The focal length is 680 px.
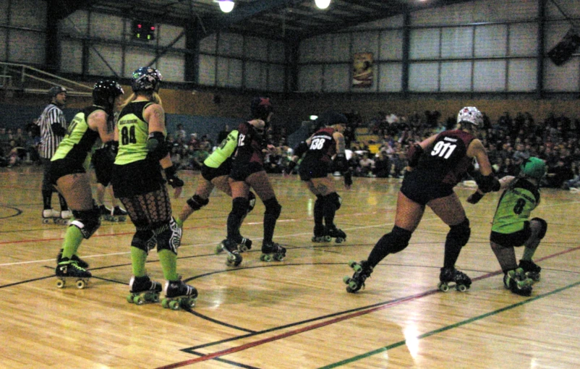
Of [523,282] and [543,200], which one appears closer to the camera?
[523,282]

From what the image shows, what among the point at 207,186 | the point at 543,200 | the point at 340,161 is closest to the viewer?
the point at 207,186

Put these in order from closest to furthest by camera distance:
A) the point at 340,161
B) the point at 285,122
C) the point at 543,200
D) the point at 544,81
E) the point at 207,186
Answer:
the point at 207,186
the point at 340,161
the point at 543,200
the point at 544,81
the point at 285,122

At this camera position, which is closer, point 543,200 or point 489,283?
point 489,283

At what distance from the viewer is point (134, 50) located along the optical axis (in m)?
31.1

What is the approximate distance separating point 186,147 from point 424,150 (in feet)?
81.3

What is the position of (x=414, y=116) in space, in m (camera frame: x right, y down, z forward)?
(5.85, -3.20, 32.09)

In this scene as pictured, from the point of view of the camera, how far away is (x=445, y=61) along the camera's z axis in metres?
32.3

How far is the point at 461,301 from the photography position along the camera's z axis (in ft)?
17.8

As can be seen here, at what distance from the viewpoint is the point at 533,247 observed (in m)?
6.24

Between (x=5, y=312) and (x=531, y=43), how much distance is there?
29154mm

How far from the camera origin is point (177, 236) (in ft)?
16.4

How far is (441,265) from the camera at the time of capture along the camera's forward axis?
23.5 feet

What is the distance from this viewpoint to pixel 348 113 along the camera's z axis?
34688 mm

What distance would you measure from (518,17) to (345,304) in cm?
2807

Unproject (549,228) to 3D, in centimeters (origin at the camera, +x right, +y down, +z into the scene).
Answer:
(415, 71, 1094)

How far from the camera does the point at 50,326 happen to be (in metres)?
4.35

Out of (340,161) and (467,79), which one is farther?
(467,79)

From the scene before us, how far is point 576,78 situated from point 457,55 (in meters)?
5.45

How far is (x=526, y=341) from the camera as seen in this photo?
425 centimetres

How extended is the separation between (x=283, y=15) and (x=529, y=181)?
28.4 m

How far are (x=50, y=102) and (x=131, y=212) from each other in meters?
4.83

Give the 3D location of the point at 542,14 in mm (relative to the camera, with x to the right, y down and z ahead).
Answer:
(10862, -7340, 29500)
